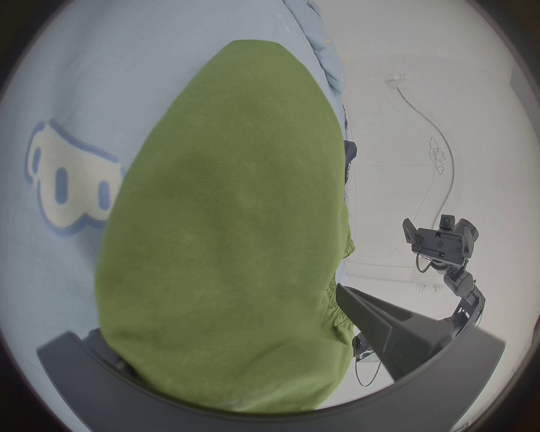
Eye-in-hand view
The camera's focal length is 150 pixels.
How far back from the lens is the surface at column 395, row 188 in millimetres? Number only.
613
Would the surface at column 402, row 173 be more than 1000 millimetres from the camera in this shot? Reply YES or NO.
NO
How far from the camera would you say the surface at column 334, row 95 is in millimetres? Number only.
557
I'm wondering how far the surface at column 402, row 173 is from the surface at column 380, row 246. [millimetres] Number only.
408
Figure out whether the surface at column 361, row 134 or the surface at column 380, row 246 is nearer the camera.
surface at column 380, row 246
